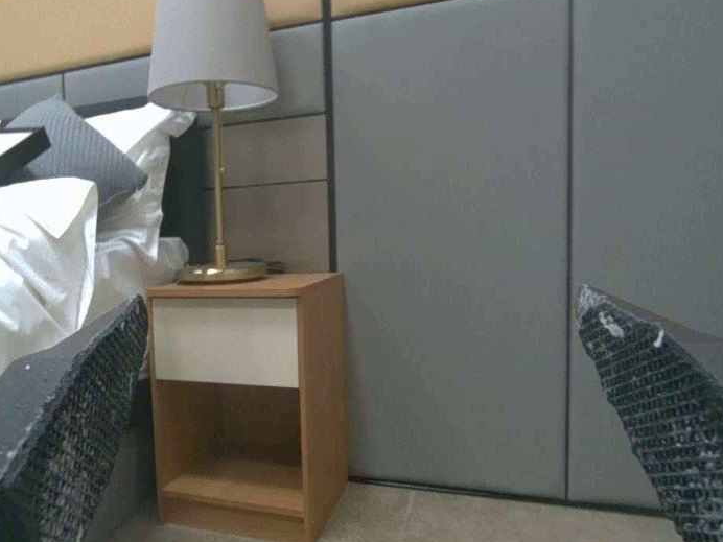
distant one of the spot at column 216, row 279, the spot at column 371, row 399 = the spot at column 371, row 399
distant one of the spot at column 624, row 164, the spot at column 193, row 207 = the spot at column 193, row 207
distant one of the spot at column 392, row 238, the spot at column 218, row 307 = the spot at column 392, row 238
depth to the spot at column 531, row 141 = 1.12 m
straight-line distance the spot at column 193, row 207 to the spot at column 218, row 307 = 0.36 m
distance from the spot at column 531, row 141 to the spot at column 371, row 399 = 0.59 m
